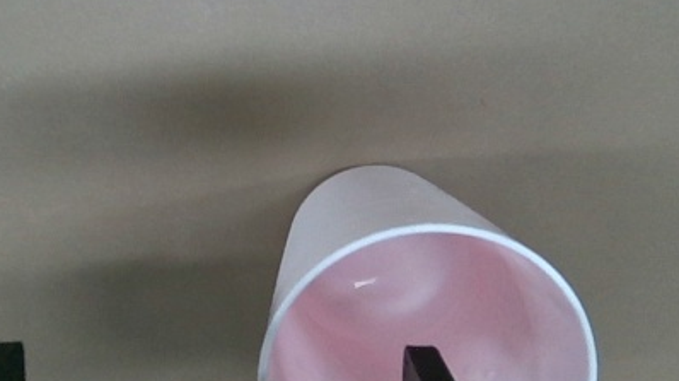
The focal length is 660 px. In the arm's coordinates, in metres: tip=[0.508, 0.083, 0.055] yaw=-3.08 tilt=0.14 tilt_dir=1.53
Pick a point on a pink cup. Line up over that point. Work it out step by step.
Pink cup: at (391, 265)
Where the gripper would land: (229, 252)
Gap right in the image ≈ 0.055 m
Gap up in the image ≈ -0.003 m
Image right, in the arm's axes = (cos(yaw), sin(yaw)) = (cos(-3.08), sin(-3.08)) = (-0.998, -0.062)
Image up, in the arm's axes = (-sin(yaw), cos(yaw)) = (0.062, -0.998)
Move = gap right × image right + gap up × image up = 0.055 × (-0.998, -0.062) + (-0.003) × (0.062, -0.998) = (-0.055, 0.000) m
Target = tip + move = (0.508, 0.083) + (-0.055, 0.000) = (0.453, 0.083) m
Length of the move = √((-0.055)² + 0.000²) = 0.055 m
Lined up to begin with (within 0.02 m)? 0.055 ≥ 0.02, so no
